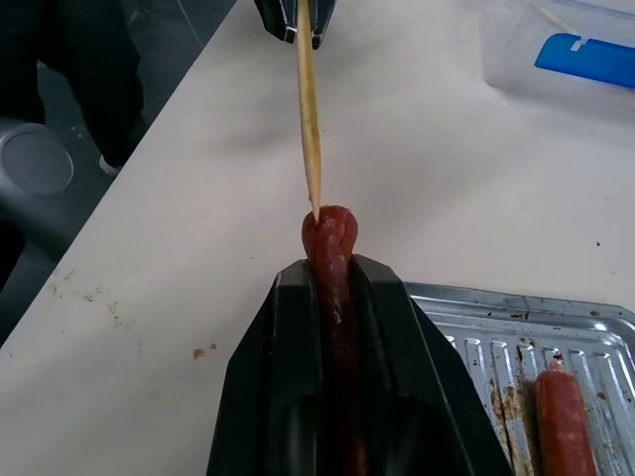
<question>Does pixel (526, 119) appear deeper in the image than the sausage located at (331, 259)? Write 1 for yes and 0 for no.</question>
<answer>1</answer>
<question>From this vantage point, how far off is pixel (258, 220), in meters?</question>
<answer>0.192 m.</answer>
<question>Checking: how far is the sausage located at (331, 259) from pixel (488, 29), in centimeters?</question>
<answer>32.8 cm.</answer>
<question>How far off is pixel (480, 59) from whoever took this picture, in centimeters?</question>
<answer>29.7 cm.</answer>
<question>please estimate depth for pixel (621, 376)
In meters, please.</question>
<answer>0.173 m.</answer>
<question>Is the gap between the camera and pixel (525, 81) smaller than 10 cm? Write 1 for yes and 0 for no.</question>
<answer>0</answer>
